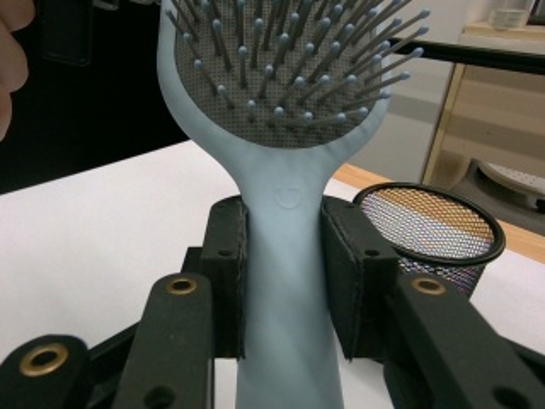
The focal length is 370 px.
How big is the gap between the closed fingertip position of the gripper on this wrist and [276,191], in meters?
0.020

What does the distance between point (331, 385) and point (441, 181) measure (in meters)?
1.711

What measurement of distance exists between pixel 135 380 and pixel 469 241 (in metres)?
0.243

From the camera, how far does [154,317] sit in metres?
0.059

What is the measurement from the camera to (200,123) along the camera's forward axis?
9.7cm

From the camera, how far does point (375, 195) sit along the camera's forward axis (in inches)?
10.50

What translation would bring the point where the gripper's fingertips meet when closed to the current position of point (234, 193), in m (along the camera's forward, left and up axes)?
(0.337, 0.049, 0.020)

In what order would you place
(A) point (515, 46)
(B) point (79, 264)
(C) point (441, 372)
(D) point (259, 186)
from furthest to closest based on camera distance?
(A) point (515, 46) → (B) point (79, 264) → (D) point (259, 186) → (C) point (441, 372)

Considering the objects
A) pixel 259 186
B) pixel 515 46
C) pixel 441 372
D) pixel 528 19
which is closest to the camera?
pixel 441 372

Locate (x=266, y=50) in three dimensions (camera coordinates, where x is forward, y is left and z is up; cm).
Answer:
(9.5, 0.2, 4.0)

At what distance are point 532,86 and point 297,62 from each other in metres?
1.370

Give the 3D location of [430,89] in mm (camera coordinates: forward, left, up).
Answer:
(1345, -557, 409)

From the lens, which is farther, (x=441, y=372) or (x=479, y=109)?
(x=479, y=109)

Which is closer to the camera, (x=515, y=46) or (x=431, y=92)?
(x=515, y=46)

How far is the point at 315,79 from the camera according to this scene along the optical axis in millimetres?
96

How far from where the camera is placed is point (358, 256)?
7.5 cm

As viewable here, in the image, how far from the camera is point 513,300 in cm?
32.0

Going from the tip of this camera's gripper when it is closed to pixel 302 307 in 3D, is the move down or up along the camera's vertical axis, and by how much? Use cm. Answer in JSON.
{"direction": "down", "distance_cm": 1.8}

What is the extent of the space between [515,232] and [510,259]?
96mm

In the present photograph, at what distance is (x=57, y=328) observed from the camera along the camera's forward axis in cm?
26.0

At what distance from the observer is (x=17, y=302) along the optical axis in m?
0.277

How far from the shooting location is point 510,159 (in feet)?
4.258

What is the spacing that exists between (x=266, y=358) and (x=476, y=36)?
1373 millimetres

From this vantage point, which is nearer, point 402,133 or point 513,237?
point 513,237

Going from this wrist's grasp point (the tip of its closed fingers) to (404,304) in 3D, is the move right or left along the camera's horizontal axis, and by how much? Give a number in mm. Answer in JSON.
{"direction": "right", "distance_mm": 22}

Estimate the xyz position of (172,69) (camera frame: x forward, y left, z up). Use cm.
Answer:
(9.5, 2.6, 3.6)
